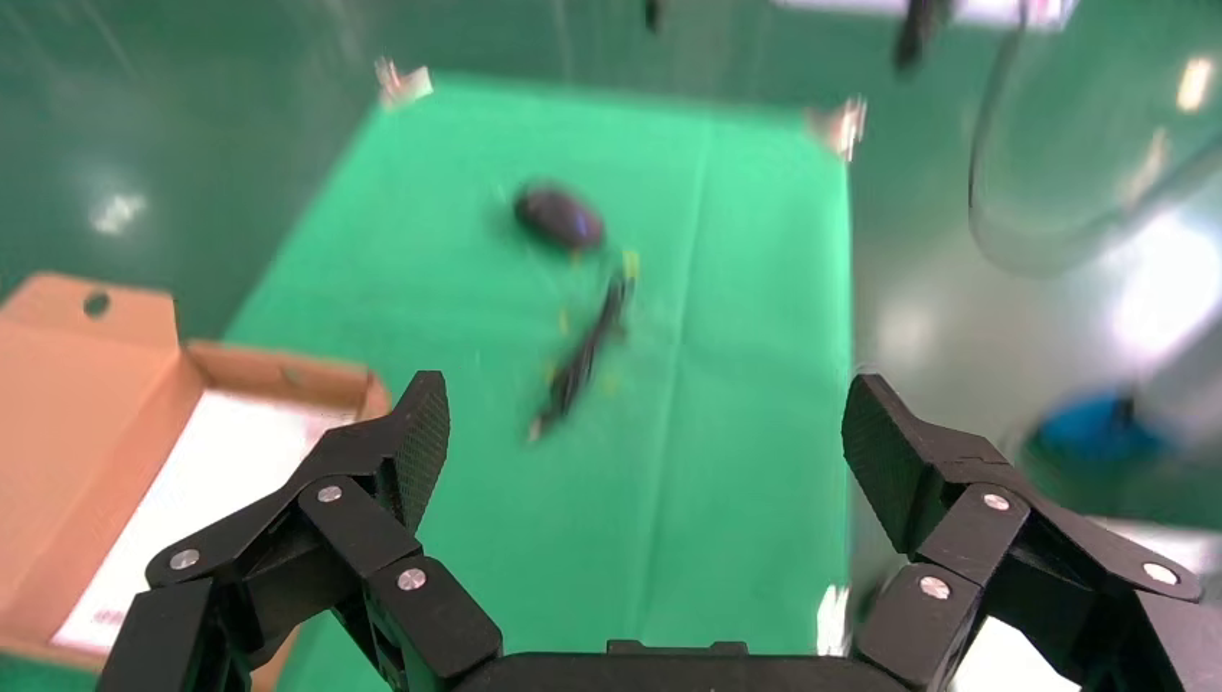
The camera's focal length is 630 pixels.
What distance is the mouse at x=549, y=209 from the camera at, in cm? Reply in plain English. -> 63.1cm.
how long is the mouse at x=549, y=209 actually, not in the image
(in cm) Reply in plain English. -> Estimated 10.0cm.
Check whether the mouse at x=549, y=209 measures more than 3cm from side to side. -> yes
